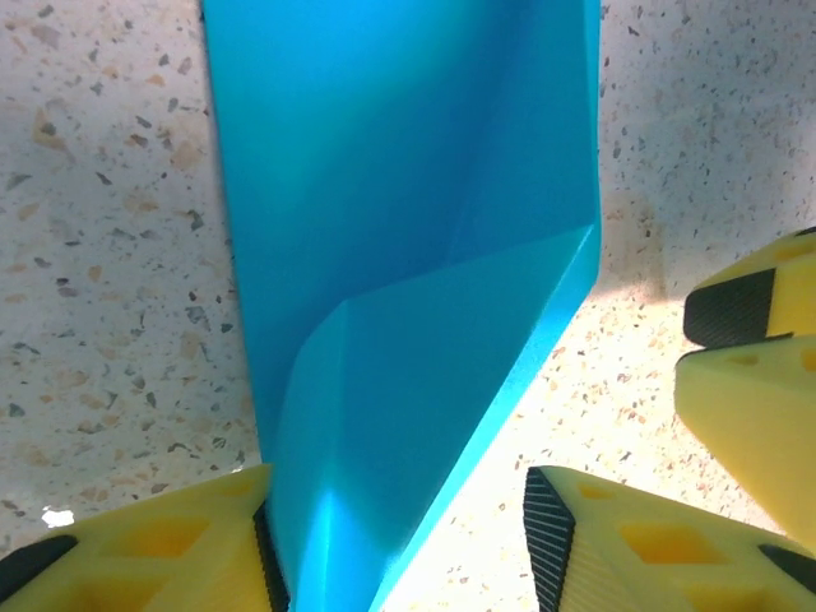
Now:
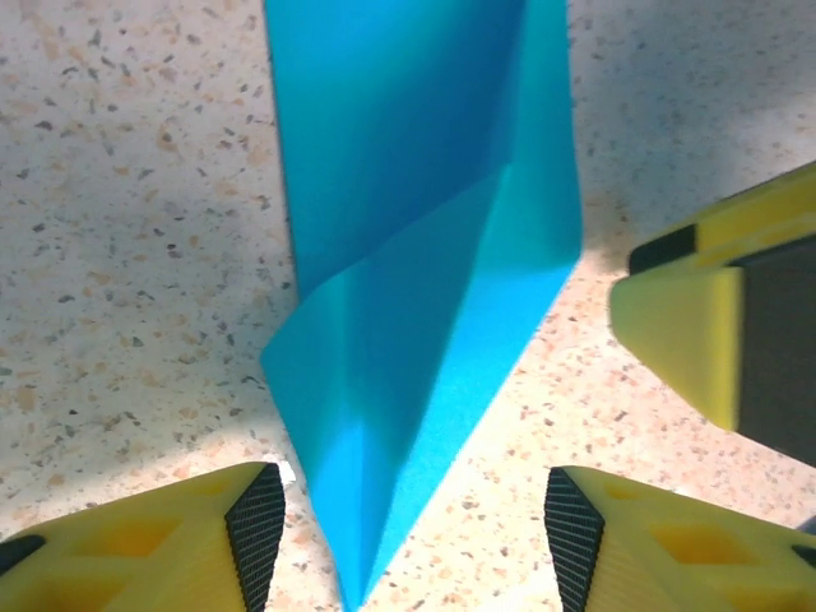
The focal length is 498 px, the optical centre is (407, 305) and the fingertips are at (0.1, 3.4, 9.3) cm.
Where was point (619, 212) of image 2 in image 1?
[642, 225]
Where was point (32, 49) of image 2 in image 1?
out of view
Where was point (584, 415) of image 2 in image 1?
[586, 459]
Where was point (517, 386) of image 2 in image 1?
[513, 432]
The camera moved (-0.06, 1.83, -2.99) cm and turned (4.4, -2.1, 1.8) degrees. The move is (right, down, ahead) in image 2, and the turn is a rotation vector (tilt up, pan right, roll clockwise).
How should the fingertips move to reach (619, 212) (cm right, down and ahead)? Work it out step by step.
Same point in image 1: (642, 225)
Lens distortion: small
Without the rotation = (642, 225) rotated by (-4.4, 2.1, -1.8) degrees = (660, 255)
Shift in y = 255 − 212 = 43 px
Pixels from centre = 255 − 305 = -50 px
Depth = (focal length × move down − pixels from centre × move ahead) ÷ shift = (498 × 1.83 − (-50) × (-2.99)) ÷ 43 = (911.34 − 149.5) ÷ 43 = 761.84 ÷ 43 = 17.7 cm
Right of the camera = (x − centre x) × depth ÷ focal length = (619 − 407) × 17.7 ÷ 498 = 7.5 cm
Down from the camera = (y − centre y) × depth ÷ focal length = (212 − 305) × 17.7 ÷ 498 = -3.3 cm
From the fingertips = (right, down, depth) − fingertips = (7.5, -3.3, 17.7) − (0.1, 3.4, 9.3) = (7.4, -6.7, 8.4) cm
If I closed now, would that point be between the fingertips? no
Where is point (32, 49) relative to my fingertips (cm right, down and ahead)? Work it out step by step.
Same point in image 1: out of view, so can't triangulate
Depth by eye ≈ 10.2 cm
Right of the camera = (x − centre x) × depth ÷ focal length = (32 − 407) × 10.2 ÷ 498 = -7.7 cm
Down from the camera = (y − centre y) × depth ÷ focal length = (49 − 305) × 10.2 ÷ 498 = -5.2 cm
From the fingertips = (right, down, depth) − fingertips = (-7.7, -5.2, 10.2) − (0.1, 3.4, 9.3) = (-7.8, -8.6, 0.9) cm
If I closed now, would that point be between the fingertips? no
